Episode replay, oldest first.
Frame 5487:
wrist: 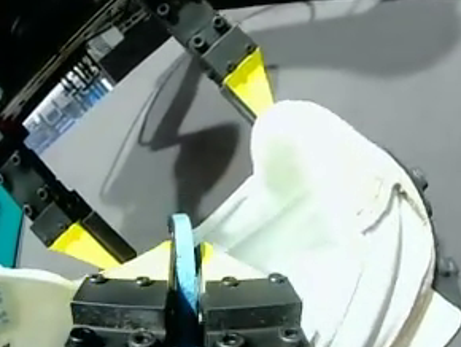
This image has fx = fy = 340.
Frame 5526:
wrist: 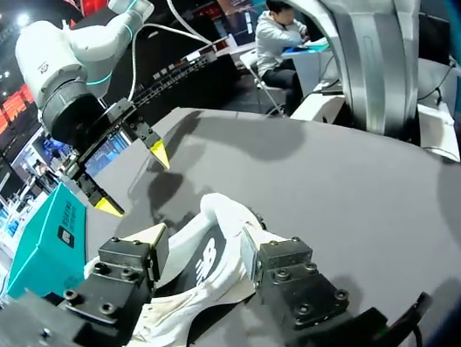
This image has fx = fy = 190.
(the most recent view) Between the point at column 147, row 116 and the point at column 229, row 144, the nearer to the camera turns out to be the point at column 229, row 144.
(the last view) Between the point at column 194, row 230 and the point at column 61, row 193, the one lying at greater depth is the point at column 61, row 193.
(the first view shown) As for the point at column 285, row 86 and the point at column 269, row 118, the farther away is the point at column 285, row 86.
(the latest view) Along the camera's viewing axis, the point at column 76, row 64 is 15.7 centimeters out.
